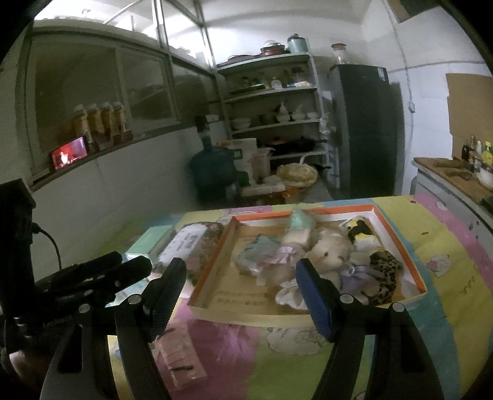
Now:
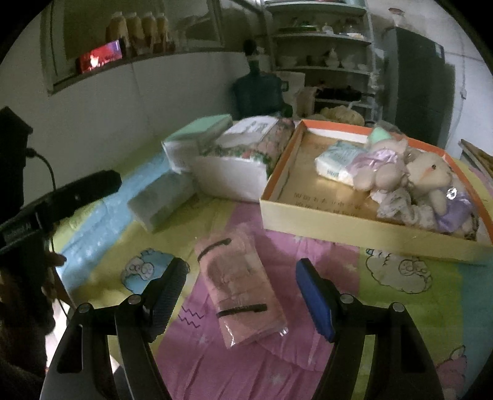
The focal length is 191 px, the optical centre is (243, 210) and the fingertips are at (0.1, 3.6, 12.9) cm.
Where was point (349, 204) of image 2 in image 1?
[259, 294]
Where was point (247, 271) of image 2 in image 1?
[183, 347]
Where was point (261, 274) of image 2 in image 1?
[191, 348]
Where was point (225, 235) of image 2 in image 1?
[170, 326]
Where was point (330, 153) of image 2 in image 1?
[246, 253]
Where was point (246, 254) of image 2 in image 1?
[183, 337]
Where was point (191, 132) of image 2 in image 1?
[144, 246]
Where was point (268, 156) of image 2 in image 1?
[192, 272]
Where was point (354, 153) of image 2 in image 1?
[265, 249]
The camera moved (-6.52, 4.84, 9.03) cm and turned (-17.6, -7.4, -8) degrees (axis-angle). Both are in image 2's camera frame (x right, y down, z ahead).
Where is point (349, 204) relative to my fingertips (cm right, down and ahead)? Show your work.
In image 1: (259, 294)
Lens distortion: too large to triangulate
Depth ≈ 17.5 cm
Right of the camera ≈ 11.0 cm
Down from the camera ≈ -0.6 cm
From the fingertips = (right, down, depth) - fingertips = (11.0, -0.6, 17.5) - (0.1, 3.6, 12.9) = (10.9, -4.2, 4.6) cm
Is that point where the fingertips would close? no
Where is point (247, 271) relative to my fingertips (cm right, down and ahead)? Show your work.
In image 1: (183, 347)
Lens distortion: too large to triangulate
Depth ≈ 12.8 cm
Right of the camera ≈ 0.3 cm
Down from the camera ≈ 4.3 cm
From the fingertips = (right, down, depth) - fingertips = (0.3, 4.3, 12.8) - (0.1, 3.6, 12.9) = (0.2, 0.7, -0.1) cm
Is that point where the fingertips would close? yes
